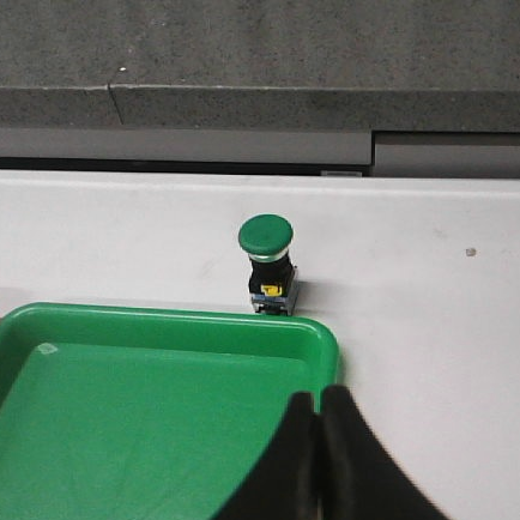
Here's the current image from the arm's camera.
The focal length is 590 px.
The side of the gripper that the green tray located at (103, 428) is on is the left.
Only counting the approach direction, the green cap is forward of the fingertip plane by 28.8 cm.
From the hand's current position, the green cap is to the left.
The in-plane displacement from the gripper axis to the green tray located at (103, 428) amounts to 14.6 cm to the left and 16.6 cm down.
